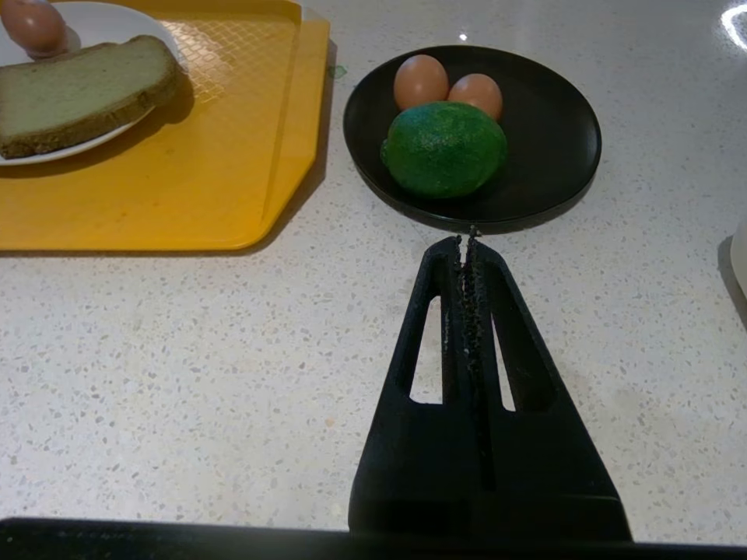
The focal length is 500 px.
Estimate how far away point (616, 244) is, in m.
0.360
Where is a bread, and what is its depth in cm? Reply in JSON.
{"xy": [63, 98], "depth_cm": 36.8}
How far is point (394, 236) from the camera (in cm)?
35.3
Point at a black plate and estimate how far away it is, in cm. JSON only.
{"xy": [551, 127], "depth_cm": 40.6}
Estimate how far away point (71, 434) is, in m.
0.272
